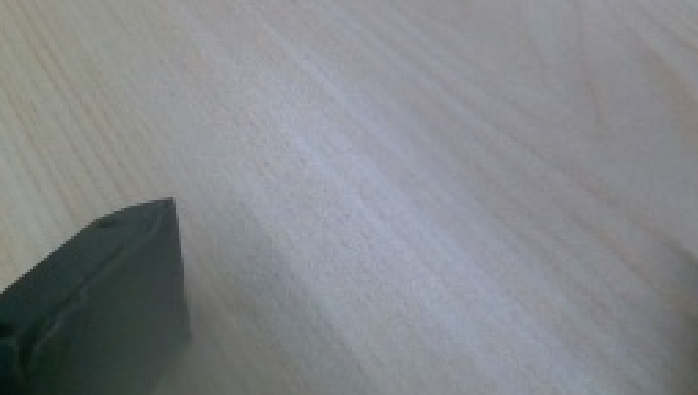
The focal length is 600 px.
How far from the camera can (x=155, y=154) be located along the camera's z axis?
118 mm

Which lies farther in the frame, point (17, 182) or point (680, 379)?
point (17, 182)

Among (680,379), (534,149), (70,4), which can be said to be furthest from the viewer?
(70,4)

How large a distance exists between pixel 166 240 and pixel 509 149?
0.064 meters

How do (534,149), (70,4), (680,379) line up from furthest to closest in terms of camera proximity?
(70,4) → (534,149) → (680,379)

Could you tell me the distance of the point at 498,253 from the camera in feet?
0.338

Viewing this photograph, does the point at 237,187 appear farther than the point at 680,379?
Yes

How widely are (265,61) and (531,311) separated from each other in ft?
0.240

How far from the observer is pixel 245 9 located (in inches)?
5.23

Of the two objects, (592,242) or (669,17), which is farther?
(669,17)

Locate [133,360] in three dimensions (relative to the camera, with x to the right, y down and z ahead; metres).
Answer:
(-0.027, 0.021, 0.078)

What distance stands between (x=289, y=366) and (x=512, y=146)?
57 millimetres

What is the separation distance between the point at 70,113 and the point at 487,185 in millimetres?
84

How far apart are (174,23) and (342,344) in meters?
0.080

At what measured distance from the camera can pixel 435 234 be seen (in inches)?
4.15

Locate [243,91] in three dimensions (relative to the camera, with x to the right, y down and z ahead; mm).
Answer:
(-21, -21, 123)

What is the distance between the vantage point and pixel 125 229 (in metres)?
0.079

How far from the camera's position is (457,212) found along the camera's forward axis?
0.107 m

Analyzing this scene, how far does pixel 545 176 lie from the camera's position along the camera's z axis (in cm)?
10.9

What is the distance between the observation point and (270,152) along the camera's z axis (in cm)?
11.6

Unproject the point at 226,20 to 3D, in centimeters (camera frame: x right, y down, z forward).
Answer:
(-2.6, -3.9, 13.2)

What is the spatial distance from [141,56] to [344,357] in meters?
0.077

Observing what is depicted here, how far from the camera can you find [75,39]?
133mm
